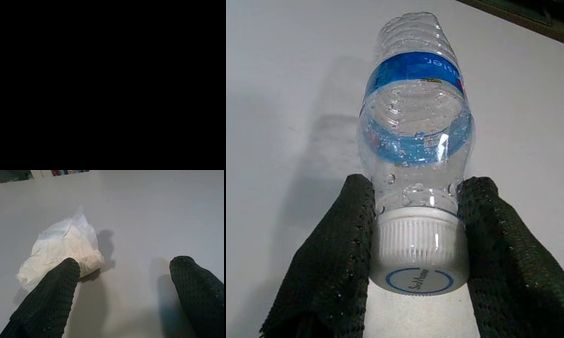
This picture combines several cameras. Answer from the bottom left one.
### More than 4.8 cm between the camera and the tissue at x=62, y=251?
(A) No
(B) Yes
(B) Yes

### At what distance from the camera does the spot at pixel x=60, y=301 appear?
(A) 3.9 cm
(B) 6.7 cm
(B) 6.7 cm

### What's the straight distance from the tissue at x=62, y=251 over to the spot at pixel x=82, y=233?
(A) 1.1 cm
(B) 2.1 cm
(B) 2.1 cm

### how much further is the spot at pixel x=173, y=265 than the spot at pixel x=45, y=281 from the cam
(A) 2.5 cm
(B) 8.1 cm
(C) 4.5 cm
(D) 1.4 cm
(A) 2.5 cm

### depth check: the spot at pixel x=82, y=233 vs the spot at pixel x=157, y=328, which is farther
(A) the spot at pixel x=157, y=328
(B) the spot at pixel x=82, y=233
(B) the spot at pixel x=82, y=233

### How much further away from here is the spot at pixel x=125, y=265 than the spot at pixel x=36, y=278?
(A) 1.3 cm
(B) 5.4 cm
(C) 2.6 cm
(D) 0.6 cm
(C) 2.6 cm

